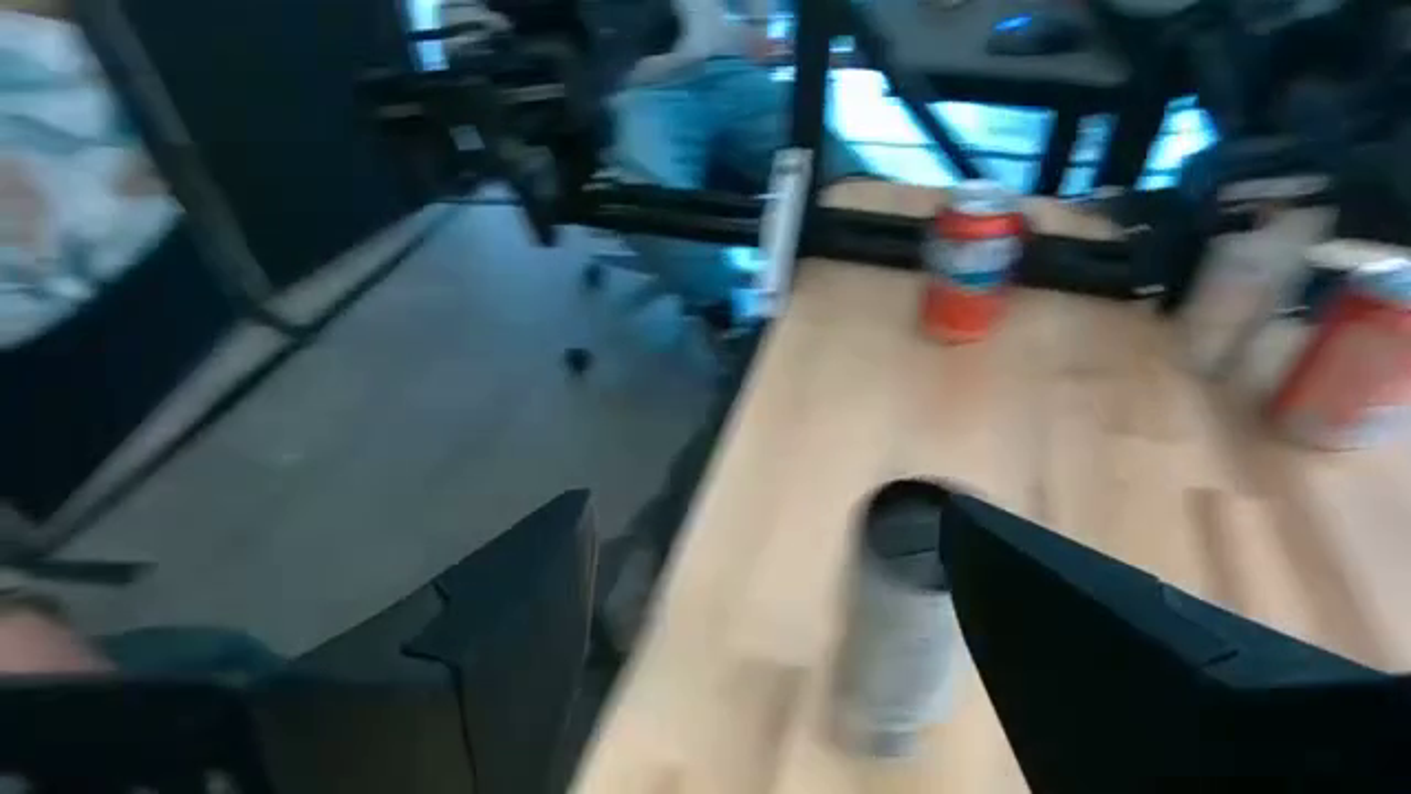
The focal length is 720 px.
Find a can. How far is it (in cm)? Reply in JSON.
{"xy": [973, 243], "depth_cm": 53.6}
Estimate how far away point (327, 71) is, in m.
2.051
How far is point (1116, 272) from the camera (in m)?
0.641
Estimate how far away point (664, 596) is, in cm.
43.5
